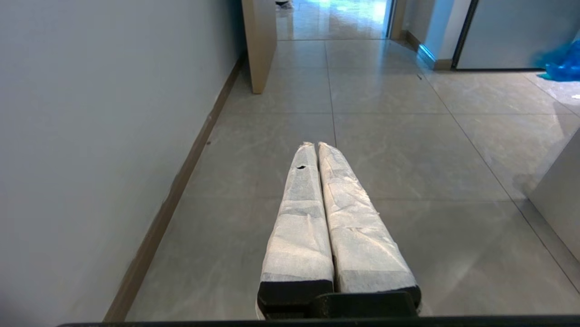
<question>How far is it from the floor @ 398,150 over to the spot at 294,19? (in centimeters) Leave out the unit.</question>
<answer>230.8</answer>
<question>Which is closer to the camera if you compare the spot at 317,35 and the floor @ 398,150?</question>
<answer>floor @ 398,150</answer>
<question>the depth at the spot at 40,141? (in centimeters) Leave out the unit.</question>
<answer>52.2</answer>
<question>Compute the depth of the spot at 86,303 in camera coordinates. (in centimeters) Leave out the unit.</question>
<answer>63.4</answer>
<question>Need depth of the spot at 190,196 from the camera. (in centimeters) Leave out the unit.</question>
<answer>110.3</answer>
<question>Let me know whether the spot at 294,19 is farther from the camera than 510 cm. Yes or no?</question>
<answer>no</answer>
